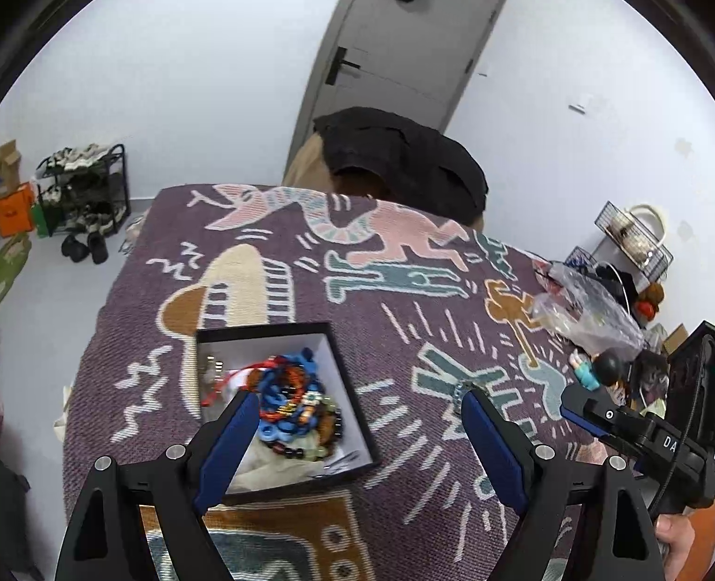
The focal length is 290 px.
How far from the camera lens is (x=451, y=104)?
4.802ft

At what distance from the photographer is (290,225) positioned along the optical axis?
1.347ft

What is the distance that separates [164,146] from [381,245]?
61.56 inches

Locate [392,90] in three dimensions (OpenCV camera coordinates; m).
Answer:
(0.193, -1.152, 1.355)

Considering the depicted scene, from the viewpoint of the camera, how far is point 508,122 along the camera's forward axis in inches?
43.59

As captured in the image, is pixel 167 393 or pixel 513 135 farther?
pixel 513 135

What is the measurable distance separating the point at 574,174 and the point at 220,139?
5.635 ft

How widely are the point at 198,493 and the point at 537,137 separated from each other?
144.7 centimetres

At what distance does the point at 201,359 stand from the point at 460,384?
25.1cm

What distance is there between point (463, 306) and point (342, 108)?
1.459 meters

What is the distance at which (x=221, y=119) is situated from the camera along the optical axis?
4.044 ft

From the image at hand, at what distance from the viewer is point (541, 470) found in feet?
0.190

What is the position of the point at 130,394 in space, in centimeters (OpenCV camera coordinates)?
(-18.6, 8.0, 16.8)

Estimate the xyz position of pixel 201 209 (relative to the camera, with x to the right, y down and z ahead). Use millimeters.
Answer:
(-227, -121, 364)

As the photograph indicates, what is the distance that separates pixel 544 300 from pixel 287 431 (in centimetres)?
49.1

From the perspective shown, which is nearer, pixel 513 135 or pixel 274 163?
pixel 513 135

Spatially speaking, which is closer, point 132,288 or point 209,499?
point 209,499

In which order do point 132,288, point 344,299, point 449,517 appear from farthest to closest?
1. point 344,299
2. point 132,288
3. point 449,517

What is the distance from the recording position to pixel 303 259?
1.185ft

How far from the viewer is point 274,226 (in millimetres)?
397

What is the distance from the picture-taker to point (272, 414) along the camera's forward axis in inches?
6.82

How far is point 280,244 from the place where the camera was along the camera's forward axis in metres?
0.373

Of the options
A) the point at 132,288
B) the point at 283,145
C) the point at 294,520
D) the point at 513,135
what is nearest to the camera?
the point at 294,520
